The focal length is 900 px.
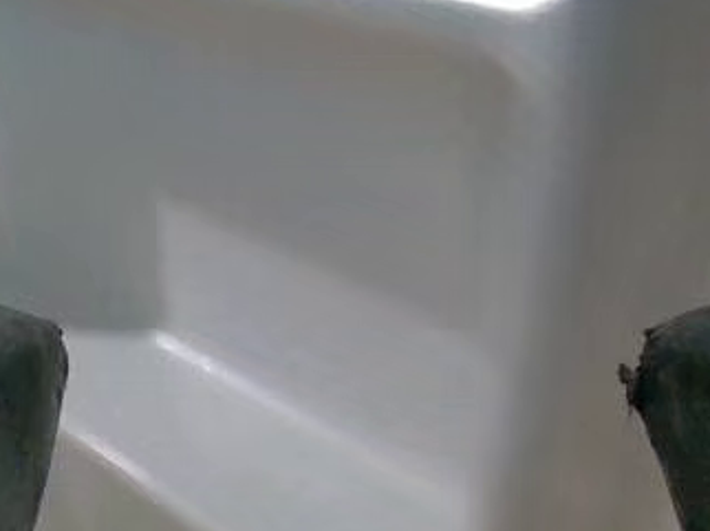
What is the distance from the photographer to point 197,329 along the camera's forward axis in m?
0.38

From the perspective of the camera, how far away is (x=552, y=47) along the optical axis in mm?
162

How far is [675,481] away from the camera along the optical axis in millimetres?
96

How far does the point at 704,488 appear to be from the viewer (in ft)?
0.29

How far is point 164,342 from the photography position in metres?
0.40

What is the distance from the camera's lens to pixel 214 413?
37.6cm

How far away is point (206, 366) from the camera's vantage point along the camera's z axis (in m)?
0.38
